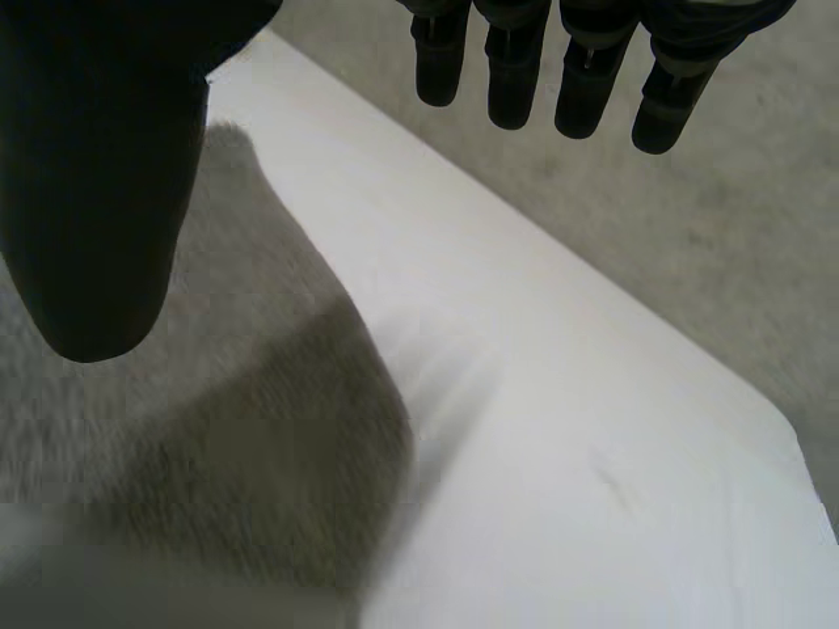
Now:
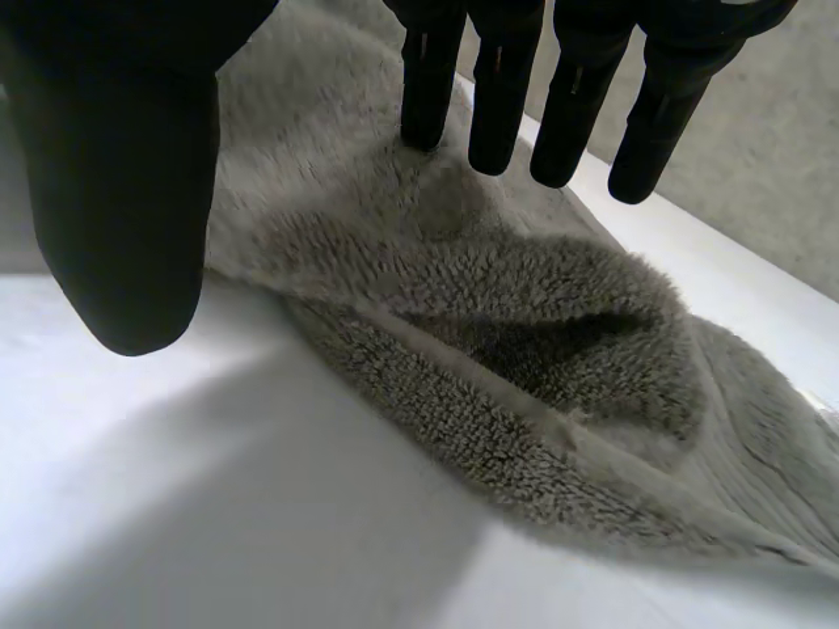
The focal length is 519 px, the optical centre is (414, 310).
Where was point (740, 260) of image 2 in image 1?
[588, 285]
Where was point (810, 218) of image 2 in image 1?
[646, 251]
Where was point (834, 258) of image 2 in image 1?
[662, 285]
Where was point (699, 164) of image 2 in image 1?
[565, 200]
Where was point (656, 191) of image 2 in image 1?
[531, 220]
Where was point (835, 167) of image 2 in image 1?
[663, 213]
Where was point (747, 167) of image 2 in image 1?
[601, 206]
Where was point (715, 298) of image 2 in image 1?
[548, 328]
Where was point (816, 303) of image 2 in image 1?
[642, 322]
